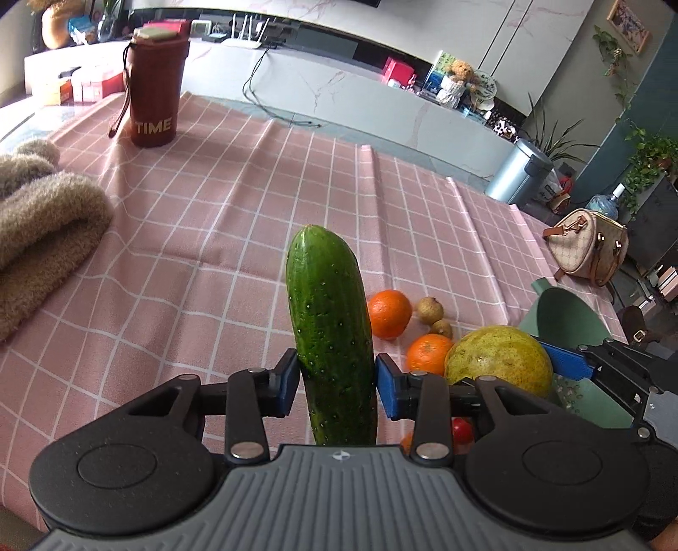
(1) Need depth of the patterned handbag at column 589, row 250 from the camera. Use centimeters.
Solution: 44.7 centimeters
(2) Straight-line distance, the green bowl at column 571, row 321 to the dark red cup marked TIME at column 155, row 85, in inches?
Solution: 23.4 inches
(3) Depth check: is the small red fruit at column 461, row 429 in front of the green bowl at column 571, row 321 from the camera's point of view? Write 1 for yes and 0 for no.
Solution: 1
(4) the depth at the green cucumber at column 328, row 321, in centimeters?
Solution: 11.8 centimeters
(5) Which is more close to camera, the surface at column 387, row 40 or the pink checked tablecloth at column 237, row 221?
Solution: the pink checked tablecloth at column 237, row 221
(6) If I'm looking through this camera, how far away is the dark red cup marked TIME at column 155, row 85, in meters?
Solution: 0.284 meters
